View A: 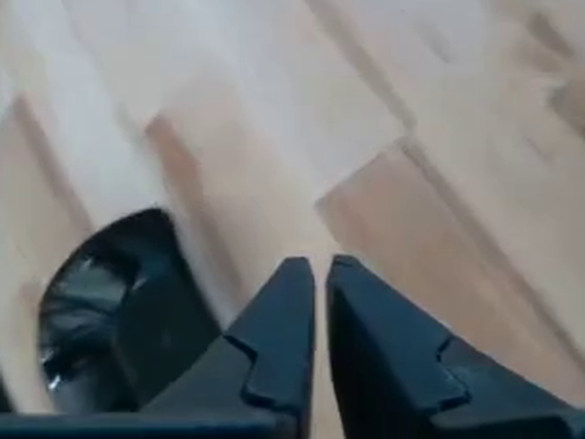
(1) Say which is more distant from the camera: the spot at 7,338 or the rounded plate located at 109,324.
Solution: the spot at 7,338
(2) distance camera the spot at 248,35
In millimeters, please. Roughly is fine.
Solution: 209mm
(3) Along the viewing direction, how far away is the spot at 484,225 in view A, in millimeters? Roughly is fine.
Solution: 181mm
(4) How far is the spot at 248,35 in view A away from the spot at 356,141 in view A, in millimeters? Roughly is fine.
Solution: 54mm
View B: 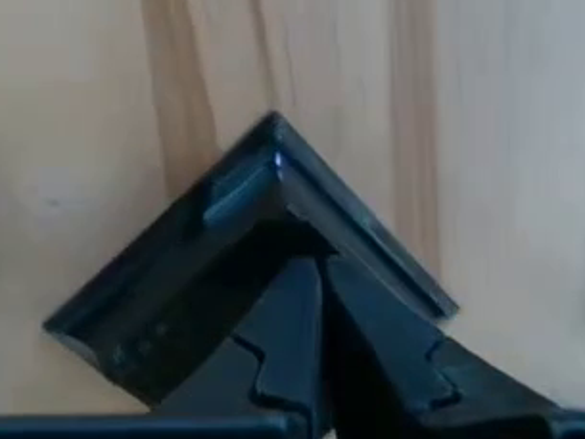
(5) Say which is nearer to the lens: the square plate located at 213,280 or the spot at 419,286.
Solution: the square plate located at 213,280
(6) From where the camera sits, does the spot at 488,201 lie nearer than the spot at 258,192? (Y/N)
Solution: N
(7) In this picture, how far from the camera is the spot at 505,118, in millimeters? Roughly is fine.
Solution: 131mm
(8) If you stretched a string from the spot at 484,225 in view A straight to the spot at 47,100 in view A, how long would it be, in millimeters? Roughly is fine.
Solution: 185mm
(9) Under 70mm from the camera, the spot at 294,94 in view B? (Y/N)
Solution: N
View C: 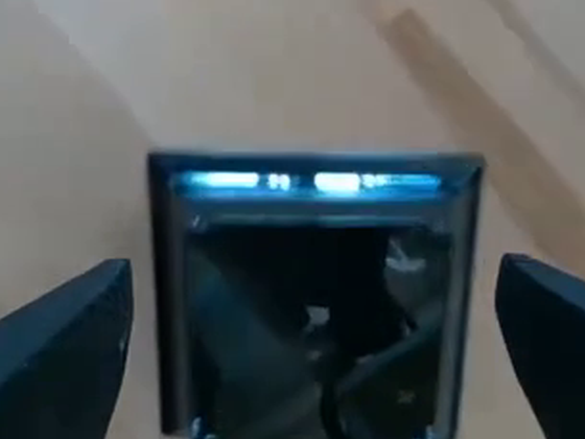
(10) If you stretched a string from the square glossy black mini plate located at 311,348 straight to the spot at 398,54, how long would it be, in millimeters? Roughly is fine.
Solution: 57mm
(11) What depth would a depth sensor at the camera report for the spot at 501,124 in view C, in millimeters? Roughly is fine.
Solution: 119mm
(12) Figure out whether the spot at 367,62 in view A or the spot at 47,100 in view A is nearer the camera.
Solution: the spot at 367,62 in view A
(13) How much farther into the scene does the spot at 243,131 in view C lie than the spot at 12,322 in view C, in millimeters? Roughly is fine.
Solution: 43mm
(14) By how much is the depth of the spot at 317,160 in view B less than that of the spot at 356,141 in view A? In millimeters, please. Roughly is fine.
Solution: 72mm
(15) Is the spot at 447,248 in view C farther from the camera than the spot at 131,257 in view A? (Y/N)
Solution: N
